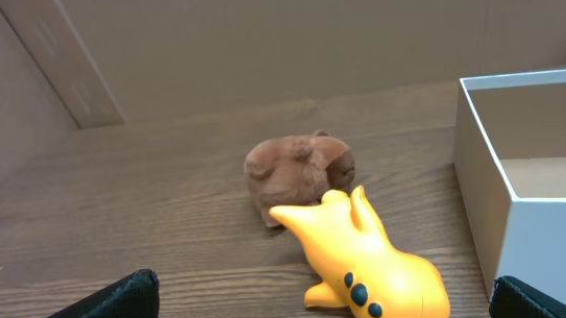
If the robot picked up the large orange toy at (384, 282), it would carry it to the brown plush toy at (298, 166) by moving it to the left in the frame.
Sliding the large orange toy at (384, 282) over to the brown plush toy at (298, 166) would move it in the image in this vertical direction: up.
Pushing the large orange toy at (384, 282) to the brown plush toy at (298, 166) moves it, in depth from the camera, farther
